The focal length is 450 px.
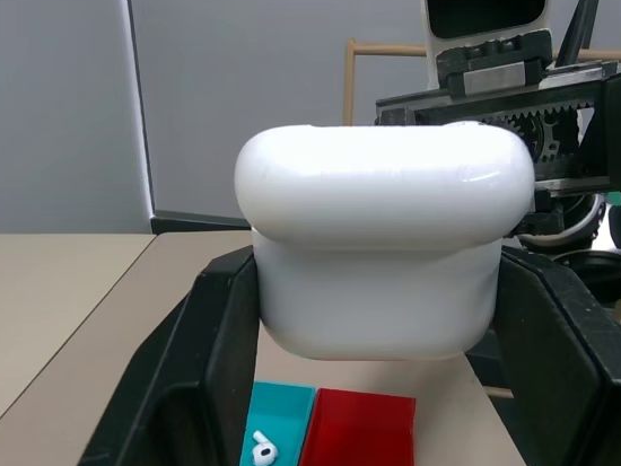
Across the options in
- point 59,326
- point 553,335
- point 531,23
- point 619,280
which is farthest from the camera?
point 59,326

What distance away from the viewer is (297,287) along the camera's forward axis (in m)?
0.090

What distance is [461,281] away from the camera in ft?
0.282

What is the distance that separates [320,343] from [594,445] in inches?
2.01

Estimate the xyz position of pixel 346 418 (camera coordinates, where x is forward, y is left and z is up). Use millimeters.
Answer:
(323, -26, -136)

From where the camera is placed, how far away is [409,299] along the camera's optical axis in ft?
0.291

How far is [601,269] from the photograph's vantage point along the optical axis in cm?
27.9

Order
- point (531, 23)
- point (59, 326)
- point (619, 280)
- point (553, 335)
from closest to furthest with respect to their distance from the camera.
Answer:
point (553, 335) < point (531, 23) < point (619, 280) < point (59, 326)

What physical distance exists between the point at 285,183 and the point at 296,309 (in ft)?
0.098

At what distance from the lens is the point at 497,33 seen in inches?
5.31

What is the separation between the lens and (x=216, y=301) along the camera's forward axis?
74mm

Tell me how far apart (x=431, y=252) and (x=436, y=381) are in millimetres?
309

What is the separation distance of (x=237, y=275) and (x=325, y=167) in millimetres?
26

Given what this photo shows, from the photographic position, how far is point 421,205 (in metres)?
0.072

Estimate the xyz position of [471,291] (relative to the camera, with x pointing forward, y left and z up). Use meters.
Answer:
(0.086, -0.032, -0.012)

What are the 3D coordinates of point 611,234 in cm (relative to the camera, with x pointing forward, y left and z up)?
(28.1, -19.7, -0.1)

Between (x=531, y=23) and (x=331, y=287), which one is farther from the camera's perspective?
(x=531, y=23)

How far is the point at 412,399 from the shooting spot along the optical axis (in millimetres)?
313

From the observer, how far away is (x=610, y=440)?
0.197ft

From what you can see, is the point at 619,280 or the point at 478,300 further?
the point at 619,280

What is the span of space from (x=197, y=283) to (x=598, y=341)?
64 millimetres

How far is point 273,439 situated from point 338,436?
4.6cm

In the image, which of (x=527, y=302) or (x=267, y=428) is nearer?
(x=527, y=302)
